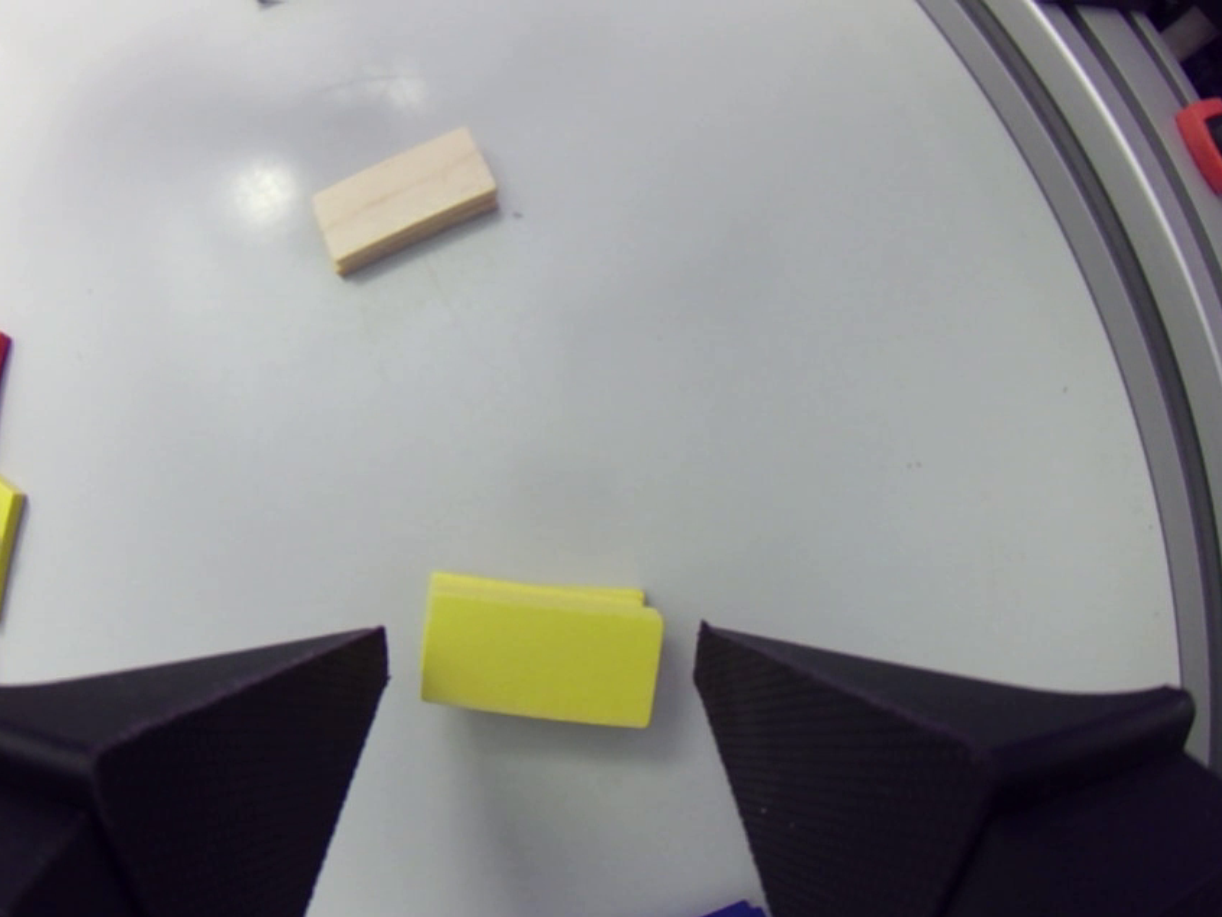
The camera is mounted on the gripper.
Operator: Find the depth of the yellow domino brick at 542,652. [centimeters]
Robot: ~11.9 cm.
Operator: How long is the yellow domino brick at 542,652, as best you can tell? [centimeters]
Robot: ~4.4 cm.
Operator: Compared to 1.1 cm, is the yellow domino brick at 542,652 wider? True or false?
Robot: True.
